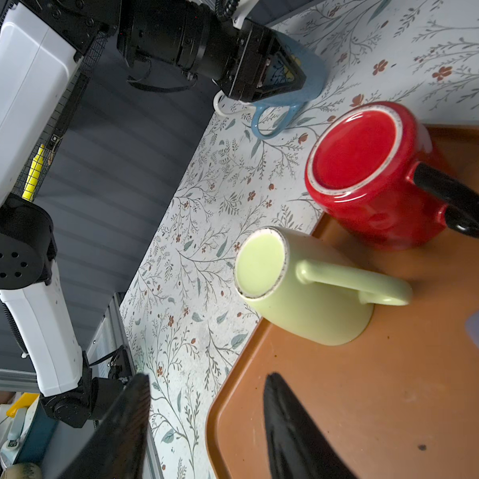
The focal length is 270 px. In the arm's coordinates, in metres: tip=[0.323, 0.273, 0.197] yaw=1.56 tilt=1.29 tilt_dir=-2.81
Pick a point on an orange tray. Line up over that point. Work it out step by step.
Orange tray: at (427, 408)
Where the gripper would land: (400, 421)
Offset right in the image ~ 0.019 m
Offset up in the image ~ 0.005 m
Image right, in the arm's axes = (cos(yaw), sin(yaw)) = (cos(1.56), sin(1.56)) = (0.011, 1.000)
Image up, in the arm's axes = (-sin(yaw), cos(yaw)) = (-1.000, 0.011)
Move = offset right * image right + offset up * image up = 0.019 * (0.011, 1.000) + 0.005 * (-1.000, 0.011) = (-0.005, 0.019) m
New position = tip + move = (0.323, 0.273) + (-0.005, 0.019) = (0.318, 0.292) m
Length of the move = sqrt((-0.005)**2 + 0.019**2) = 0.01965 m
Lined up before moving (within 0.02 m)? 0.01965 < 0.02, so yes
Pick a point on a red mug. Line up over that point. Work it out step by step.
Red mug: at (382, 182)
Where the gripper would land: (400, 421)
Offset right in the image ~ 0.067 m, after correcting for the viewing angle (in raw pixels, the point is left of the landing spot)
Offset up in the image ~ 0.113 m
Image right, in the arm's axes = (cos(yaw), sin(yaw)) = (cos(1.56), sin(1.56)) = (0.011, 1.000)
Image up, in the arm's axes = (-sin(yaw), cos(yaw)) = (-1.000, 0.011)
Move = offset right * image right + offset up * image up = 0.067 * (0.011, 1.000) + 0.113 * (-1.000, 0.011) = (-0.112, 0.068) m
New position = tip + move = (0.323, 0.273) + (-0.112, 0.068) = (0.211, 0.341) m
Length of the move = sqrt((-0.112)**2 + 0.068**2) = 0.131 m
Lined up before moving (within 0.02 m)? 0.131 >= 0.02, so no
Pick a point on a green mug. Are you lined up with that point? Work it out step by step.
Green mug: at (297, 280)
Where the gripper would land: (400, 421)
Offset right in the image ~ -0.004 m
Offset up in the image ~ 0.073 m
Image right, in the arm's axes = (cos(yaw), sin(yaw)) = (cos(1.56), sin(1.56)) = (0.011, 1.000)
Image up, in the arm's axes = (-sin(yaw), cos(yaw)) = (-1.000, 0.011)
Move = offset right * image right + offset up * image up = -0.004 * (0.011, 1.000) + 0.073 * (-1.000, 0.011) = (-0.073, -0.003) m
New position = tip + move = (0.323, 0.273) + (-0.073, -0.003) = (0.250, 0.270) m
Length of the move = sqrt((-0.073)**2 + (-0.003)**2) = 0.073 m
Lined up (within 0.02 m)? 0.073 >= 0.02, so no
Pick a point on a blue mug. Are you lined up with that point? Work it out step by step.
Blue mug: at (318, 75)
Where the gripper would land: (400, 421)
Offset right in the image ~ 0.059 m, after correcting for the viewing angle (in raw pixels, the point is left of the landing spot)
Offset up in the image ~ 0.362 m
Image right, in the arm's axes = (cos(yaw), sin(yaw)) = (cos(1.56), sin(1.56)) = (0.011, 1.000)
Image up, in the arm's axes = (-sin(yaw), cos(yaw)) = (-1.000, 0.011)
Move = offset right * image right + offset up * image up = 0.059 * (0.011, 1.000) + 0.362 * (-1.000, 0.011) = (-0.361, 0.063) m
New position = tip + move = (0.323, 0.273) + (-0.361, 0.063) = (-0.038, 0.336) m
Length of the move = sqrt((-0.361)**2 + 0.063**2) = 0.366 m
Lined up (within 0.02 m)? 0.366 >= 0.02, so no
